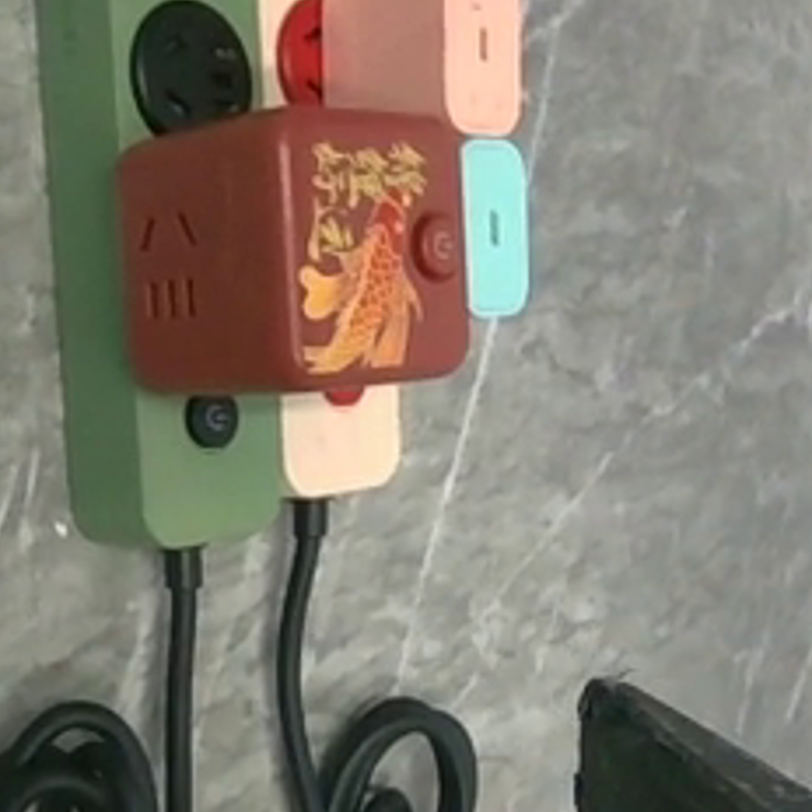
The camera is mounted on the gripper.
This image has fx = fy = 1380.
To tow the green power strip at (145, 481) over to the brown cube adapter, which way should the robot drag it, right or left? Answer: right
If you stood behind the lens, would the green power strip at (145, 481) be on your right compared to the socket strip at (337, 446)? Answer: no
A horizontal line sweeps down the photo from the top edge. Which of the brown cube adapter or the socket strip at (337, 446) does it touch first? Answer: the brown cube adapter
